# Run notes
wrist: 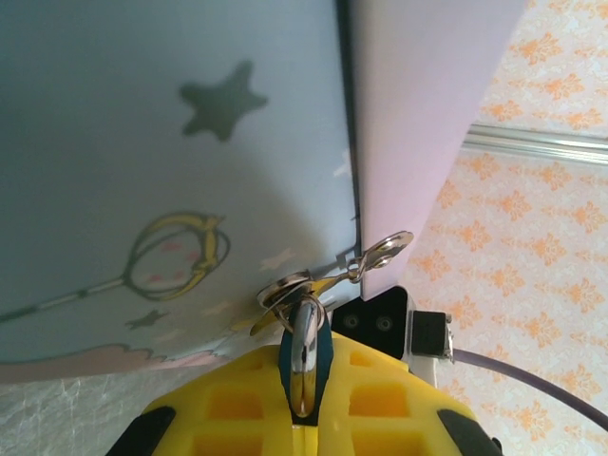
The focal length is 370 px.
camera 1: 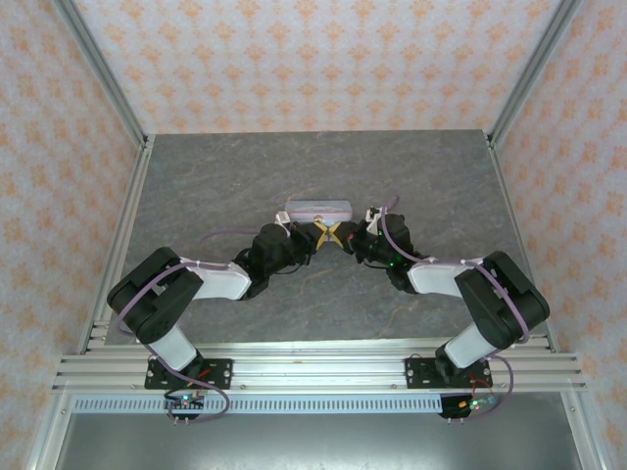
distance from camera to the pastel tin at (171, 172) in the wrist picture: 1.7 inches.
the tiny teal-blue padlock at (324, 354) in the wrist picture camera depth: 3.0 inches.
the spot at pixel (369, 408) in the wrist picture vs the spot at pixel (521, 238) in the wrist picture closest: The spot at pixel (369, 408) in the wrist picture.
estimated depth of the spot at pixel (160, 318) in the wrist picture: 2.8 inches.
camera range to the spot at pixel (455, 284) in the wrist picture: 26.0 inches.
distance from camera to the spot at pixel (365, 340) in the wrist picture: 7.6 inches.
